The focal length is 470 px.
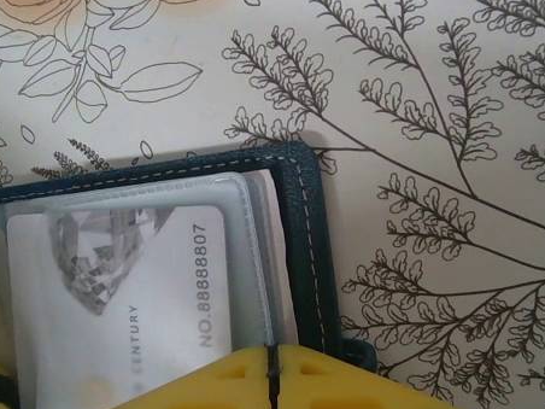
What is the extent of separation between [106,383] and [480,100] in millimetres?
95

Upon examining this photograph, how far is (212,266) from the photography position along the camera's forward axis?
93 mm

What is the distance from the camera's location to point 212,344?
0.095m

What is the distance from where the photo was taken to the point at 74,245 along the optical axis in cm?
10.3

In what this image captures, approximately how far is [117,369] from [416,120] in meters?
0.080

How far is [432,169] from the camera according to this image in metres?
0.089

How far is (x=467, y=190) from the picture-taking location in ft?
0.288

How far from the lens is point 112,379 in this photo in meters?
0.102

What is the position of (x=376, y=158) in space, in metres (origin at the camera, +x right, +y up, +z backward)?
(0.020, 0.009, -0.092)

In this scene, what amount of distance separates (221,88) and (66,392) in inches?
2.98

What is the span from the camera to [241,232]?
0.306 ft

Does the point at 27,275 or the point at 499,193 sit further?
the point at 27,275

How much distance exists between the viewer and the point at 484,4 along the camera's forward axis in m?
0.084

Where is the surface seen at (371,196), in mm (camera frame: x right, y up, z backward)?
(20, 2, -93)

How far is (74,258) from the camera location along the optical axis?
0.103 m

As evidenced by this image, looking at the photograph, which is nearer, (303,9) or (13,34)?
(303,9)

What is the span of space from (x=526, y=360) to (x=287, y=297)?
0.150ft

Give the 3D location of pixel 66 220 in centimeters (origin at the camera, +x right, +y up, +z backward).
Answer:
(-4.5, -0.3, -10.3)

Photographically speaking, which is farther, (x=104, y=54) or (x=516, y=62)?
(x=104, y=54)

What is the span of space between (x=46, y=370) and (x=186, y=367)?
36mm

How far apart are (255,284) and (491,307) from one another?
0.045 metres
